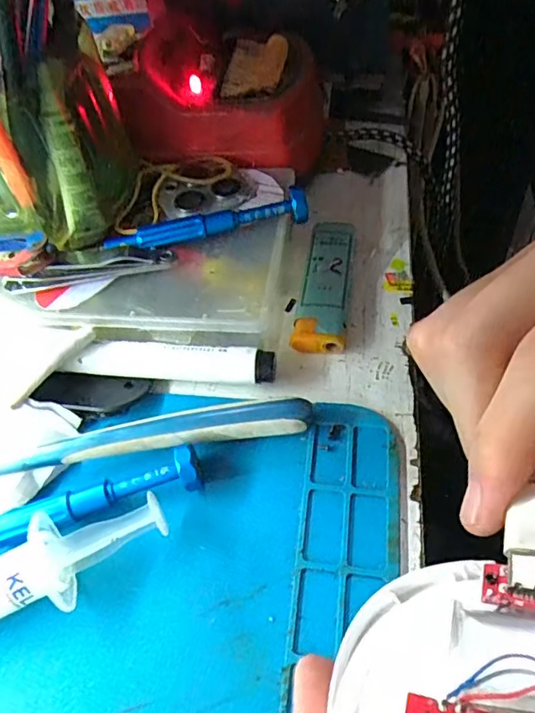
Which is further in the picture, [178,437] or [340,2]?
[340,2]

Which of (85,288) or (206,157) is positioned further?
(206,157)

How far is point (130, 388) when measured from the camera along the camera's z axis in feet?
0.73

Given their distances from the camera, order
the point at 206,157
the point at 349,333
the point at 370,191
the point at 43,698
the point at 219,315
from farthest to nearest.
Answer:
1. the point at 370,191
2. the point at 206,157
3. the point at 349,333
4. the point at 219,315
5. the point at 43,698

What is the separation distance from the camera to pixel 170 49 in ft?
0.93

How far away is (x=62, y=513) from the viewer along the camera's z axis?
0.614 ft

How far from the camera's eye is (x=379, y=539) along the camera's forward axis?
0.18 m

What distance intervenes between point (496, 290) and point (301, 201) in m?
0.12

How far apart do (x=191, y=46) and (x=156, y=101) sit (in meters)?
0.05

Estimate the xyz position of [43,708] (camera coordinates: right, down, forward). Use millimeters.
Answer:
(-69, 108, 162)

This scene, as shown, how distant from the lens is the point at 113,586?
18.1cm

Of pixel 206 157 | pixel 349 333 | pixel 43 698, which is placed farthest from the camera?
pixel 206 157

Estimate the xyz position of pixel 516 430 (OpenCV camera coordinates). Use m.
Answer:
(0.059, 0.018, 0.125)

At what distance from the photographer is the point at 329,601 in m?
0.17

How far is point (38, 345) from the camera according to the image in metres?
0.22

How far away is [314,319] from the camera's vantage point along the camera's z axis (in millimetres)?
229

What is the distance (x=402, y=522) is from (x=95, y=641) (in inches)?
4.31

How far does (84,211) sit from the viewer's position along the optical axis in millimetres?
230

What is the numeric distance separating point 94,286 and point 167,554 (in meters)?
0.12

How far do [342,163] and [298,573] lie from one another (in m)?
0.23

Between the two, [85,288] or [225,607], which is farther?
[85,288]

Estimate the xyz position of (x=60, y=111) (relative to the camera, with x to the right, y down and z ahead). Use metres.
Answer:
(-0.080, -0.094, 0.204)

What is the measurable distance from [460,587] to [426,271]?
198 mm
